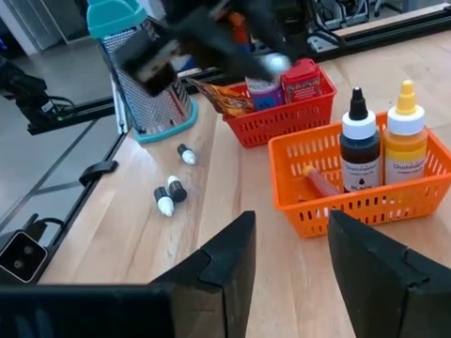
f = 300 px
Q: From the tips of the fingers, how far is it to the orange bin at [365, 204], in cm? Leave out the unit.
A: 16.4
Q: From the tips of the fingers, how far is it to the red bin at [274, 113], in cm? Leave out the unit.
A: 30.6
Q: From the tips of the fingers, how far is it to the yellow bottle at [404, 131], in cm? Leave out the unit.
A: 17.4
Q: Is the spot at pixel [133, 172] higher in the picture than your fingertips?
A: yes
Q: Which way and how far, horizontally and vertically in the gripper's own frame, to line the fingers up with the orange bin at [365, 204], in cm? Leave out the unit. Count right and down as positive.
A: (7.5, 6.0)
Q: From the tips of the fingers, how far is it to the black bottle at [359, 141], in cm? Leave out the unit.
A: 16.6
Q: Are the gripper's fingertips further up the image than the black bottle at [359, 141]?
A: no
